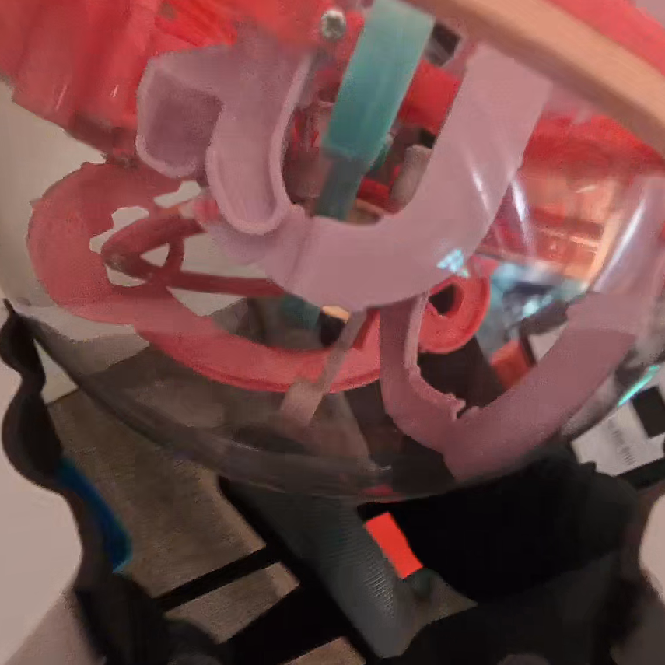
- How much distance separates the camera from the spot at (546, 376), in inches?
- 3.8 in or so.
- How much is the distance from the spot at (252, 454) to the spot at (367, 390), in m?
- Straight line: 0.026 m.
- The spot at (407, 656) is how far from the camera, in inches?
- That's 14.4 in.
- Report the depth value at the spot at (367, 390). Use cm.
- I'd say 9.6 cm.
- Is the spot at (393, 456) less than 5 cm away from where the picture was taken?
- No.
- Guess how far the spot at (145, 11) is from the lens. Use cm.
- 7.6 cm.
